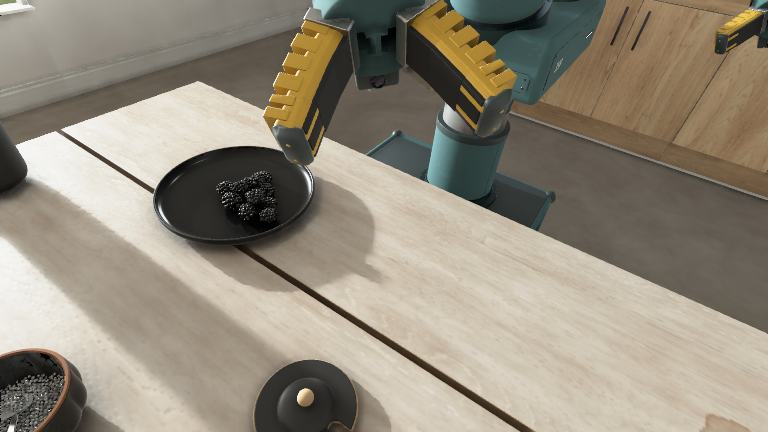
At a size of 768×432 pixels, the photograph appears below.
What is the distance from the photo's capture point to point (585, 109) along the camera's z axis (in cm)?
216.7

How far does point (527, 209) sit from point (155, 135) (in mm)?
799

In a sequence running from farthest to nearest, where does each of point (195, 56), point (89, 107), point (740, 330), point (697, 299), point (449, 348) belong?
point (195, 56) → point (89, 107) → point (697, 299) → point (740, 330) → point (449, 348)

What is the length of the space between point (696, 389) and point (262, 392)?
16.76 inches

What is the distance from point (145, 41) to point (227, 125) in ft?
7.39

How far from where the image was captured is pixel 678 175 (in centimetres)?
208.6

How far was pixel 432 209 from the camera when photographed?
0.58m

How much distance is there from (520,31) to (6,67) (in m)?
2.48

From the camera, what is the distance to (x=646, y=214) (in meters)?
1.82

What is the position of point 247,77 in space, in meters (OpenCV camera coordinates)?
(-0.872, -0.885, 2.573)

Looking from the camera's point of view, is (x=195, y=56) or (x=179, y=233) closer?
(x=179, y=233)

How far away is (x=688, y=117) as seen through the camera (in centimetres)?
192.8

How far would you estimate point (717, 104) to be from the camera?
6.040 ft

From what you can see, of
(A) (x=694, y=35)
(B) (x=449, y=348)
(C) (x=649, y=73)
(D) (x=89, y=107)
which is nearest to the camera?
(B) (x=449, y=348)

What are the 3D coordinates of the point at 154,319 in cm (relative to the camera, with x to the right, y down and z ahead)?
(-23.8, 10.7, 41.7)

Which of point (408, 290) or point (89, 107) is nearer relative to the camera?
point (408, 290)

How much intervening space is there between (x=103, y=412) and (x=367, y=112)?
7.037ft

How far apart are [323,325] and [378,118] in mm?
1989

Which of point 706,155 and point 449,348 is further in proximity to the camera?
point 706,155

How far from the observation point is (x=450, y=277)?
0.49 meters

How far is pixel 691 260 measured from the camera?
1.61 meters

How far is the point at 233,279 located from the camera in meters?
0.46

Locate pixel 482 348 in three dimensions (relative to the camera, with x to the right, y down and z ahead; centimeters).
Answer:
(10.3, 13.8, 42.1)
